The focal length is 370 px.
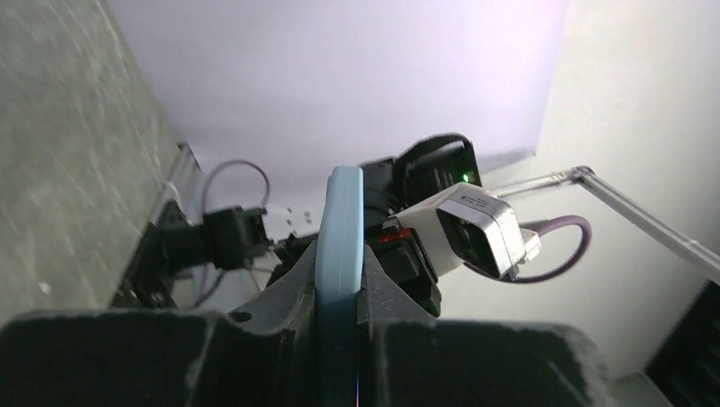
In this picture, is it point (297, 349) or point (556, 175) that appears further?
point (556, 175)

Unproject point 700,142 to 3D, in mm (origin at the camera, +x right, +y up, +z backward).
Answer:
(1083, 200, -1152)

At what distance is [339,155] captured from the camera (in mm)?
818

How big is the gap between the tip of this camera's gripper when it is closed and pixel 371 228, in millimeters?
82

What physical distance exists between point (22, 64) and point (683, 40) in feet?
4.325

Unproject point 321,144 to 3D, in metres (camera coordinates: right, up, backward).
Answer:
(-0.081, 0.132, -0.793)

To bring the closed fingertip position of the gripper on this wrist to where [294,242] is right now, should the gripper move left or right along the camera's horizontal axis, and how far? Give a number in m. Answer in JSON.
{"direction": "left", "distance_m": 0.039}

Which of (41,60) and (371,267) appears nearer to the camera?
(371,267)

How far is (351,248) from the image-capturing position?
0.325 feet

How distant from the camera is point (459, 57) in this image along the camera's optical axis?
2.534 feet

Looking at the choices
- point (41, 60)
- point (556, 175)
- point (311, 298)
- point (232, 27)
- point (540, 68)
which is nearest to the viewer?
point (311, 298)

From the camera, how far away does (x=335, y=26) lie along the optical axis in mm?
667

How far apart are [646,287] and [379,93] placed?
5.250 ft

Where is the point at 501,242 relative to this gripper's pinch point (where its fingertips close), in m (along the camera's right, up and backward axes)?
(0.082, -0.002, -0.047)

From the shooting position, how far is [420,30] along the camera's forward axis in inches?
28.27

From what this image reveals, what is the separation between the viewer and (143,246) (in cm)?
48.1

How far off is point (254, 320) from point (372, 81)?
28.57 inches

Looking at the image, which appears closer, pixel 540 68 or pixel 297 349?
pixel 297 349

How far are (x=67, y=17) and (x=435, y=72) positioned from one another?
0.617m

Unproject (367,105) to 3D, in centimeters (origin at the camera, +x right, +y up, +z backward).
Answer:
(1.7, 21.0, -76.7)

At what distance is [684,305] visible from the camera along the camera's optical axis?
1.764 metres

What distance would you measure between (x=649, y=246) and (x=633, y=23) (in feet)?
3.134

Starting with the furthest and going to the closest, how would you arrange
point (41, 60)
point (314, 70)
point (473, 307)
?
point (473, 307) > point (314, 70) > point (41, 60)

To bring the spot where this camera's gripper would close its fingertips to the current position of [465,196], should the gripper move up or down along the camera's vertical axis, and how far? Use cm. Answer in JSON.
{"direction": "up", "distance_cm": 2.3}

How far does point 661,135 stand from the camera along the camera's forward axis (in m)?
1.098

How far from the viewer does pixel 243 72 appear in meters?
0.678

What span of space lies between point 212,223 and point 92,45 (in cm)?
28.3
